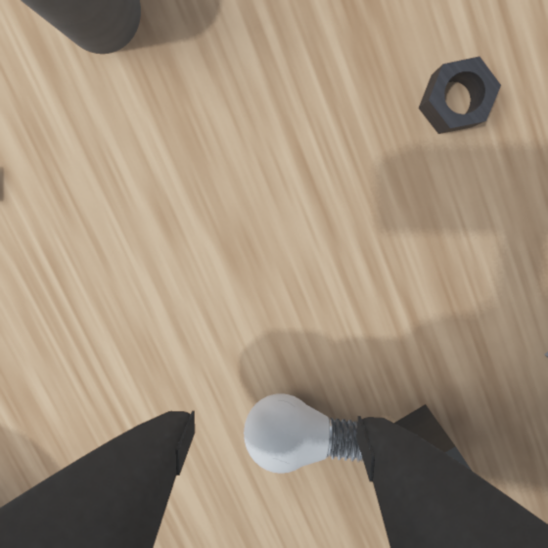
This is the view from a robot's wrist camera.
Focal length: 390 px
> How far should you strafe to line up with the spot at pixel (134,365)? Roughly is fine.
Left 2 inches.
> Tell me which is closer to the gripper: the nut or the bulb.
The bulb.
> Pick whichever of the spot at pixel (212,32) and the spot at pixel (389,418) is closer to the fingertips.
The spot at pixel (389,418).
